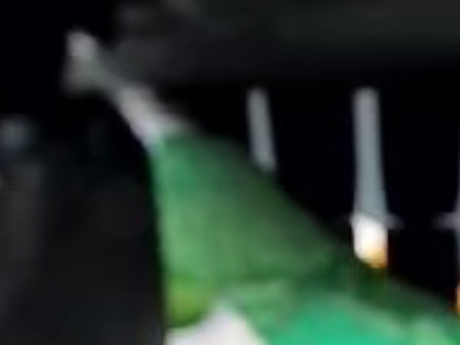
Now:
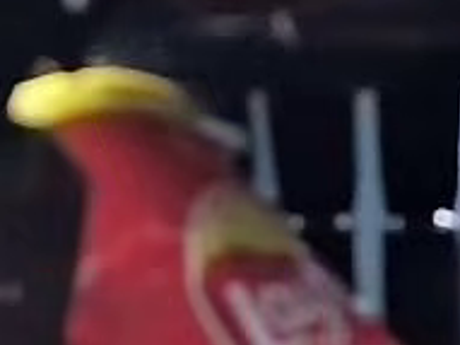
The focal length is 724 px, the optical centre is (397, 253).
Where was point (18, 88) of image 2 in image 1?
moved
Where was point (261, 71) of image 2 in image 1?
on the gripper
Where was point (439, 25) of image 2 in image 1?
on the gripper
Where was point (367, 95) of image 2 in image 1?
on the gripper
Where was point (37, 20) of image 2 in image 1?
on the gripper
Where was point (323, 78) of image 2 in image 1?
on the gripper
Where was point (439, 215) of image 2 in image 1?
moved
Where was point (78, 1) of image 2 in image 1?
on the gripper
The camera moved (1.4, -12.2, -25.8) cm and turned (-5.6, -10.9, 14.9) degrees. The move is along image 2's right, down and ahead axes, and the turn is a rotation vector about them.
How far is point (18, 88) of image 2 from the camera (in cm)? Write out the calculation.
Same point in image 1: it moved, so can't triangulate
Depth ≈ 6.7 cm
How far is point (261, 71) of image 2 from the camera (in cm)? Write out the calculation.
Same point in image 1: it moves with the camera, so can't triangulate
Depth ≈ 8.6 cm
